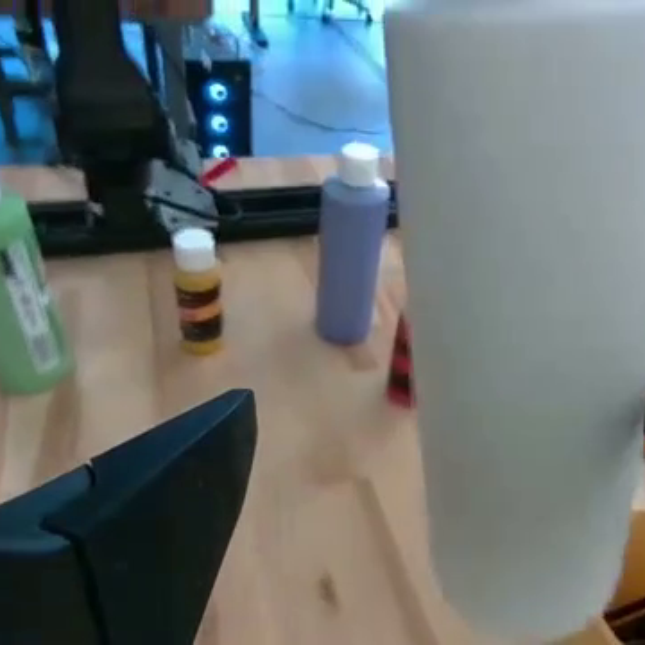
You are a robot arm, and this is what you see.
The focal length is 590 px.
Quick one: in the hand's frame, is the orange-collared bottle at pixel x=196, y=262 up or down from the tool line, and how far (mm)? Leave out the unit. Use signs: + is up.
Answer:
-53
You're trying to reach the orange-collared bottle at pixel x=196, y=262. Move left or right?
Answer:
left
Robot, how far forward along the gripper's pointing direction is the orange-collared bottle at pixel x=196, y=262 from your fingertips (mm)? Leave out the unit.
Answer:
303
